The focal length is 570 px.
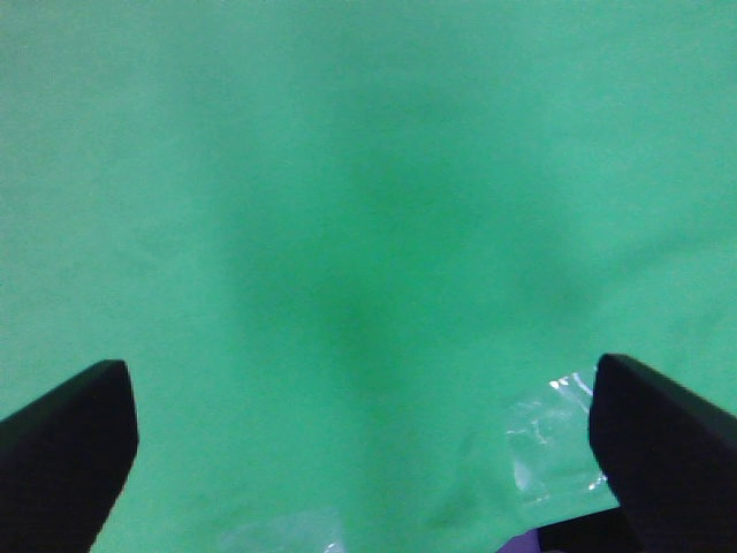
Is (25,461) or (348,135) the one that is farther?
(348,135)

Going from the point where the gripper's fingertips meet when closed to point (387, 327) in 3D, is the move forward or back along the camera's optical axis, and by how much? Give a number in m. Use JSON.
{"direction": "forward", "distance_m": 0.151}

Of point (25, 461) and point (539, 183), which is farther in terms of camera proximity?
point (539, 183)

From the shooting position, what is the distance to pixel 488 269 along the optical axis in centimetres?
27.1

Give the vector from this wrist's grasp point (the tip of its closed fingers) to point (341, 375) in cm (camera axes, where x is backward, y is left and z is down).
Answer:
(-15.2, 1.2, 2.8)

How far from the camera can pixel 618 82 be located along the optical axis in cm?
26.7

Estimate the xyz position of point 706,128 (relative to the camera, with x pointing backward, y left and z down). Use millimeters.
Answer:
(-269, -159, -57)

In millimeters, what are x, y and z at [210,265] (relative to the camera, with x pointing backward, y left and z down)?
(-269, 74, 7)

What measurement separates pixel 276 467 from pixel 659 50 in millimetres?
266

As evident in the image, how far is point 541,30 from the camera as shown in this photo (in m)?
0.265

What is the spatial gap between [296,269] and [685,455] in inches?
7.81

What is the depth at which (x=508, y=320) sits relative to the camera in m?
0.272

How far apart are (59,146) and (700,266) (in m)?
0.305

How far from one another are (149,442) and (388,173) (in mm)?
172

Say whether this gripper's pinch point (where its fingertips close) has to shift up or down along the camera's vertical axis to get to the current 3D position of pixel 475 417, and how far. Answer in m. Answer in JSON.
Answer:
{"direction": "down", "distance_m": 0.048}

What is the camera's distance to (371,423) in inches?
10.79

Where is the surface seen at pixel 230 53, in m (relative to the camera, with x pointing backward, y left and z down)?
(-0.263, 0.062, -0.091)

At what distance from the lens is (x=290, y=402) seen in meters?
0.273

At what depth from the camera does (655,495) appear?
0.100 metres

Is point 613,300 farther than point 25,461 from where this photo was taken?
Yes

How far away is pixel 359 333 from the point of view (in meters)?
0.272

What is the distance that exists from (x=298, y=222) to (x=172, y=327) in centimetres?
7.8

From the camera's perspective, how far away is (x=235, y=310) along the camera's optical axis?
0.886 ft

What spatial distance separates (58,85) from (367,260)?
16.3 cm

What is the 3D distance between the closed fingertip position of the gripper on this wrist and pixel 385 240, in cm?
15.4
